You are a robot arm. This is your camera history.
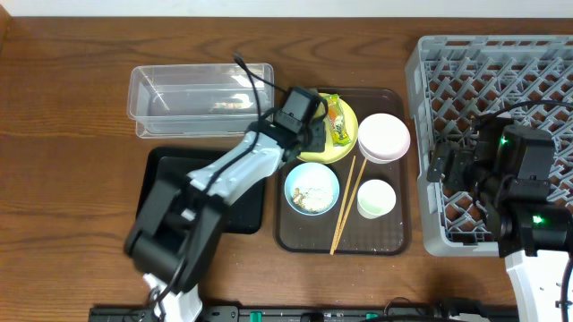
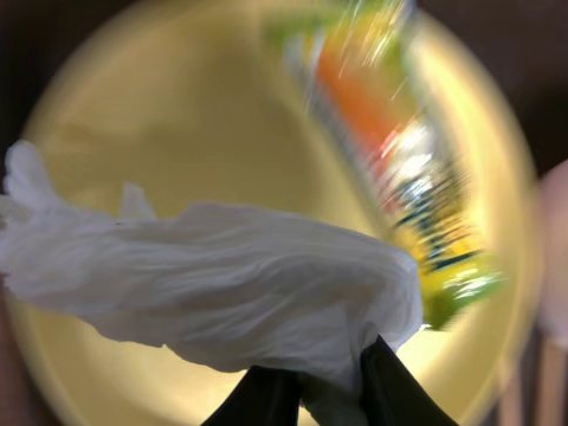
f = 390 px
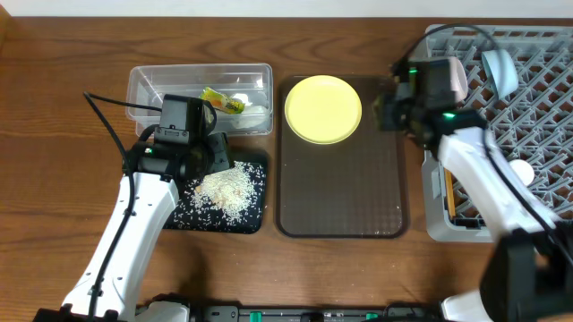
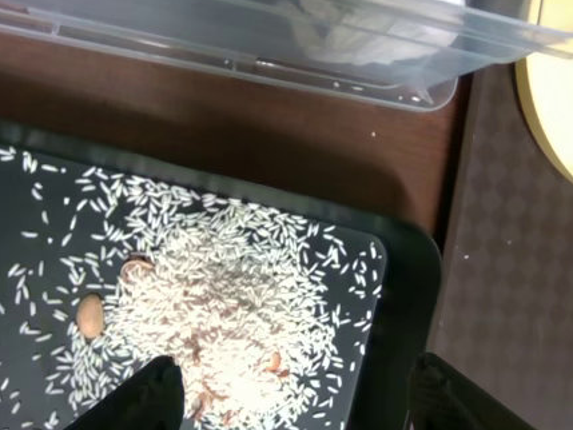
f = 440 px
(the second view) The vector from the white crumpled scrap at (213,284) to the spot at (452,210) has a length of 11.0 centimetres.
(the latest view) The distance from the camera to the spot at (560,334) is 26.9 centimetres.
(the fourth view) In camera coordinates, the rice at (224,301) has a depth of 21.7 centimetres.
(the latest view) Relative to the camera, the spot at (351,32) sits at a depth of 16.6 centimetres.
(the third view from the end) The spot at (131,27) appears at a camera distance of 12.7 centimetres.
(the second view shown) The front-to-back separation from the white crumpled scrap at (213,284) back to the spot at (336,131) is 6.6 centimetres.
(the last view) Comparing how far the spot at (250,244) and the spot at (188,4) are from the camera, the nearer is the spot at (188,4).
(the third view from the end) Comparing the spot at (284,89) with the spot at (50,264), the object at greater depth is the spot at (284,89).
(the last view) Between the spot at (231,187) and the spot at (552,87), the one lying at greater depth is the spot at (552,87).
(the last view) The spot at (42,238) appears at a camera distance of 20.3 centimetres.
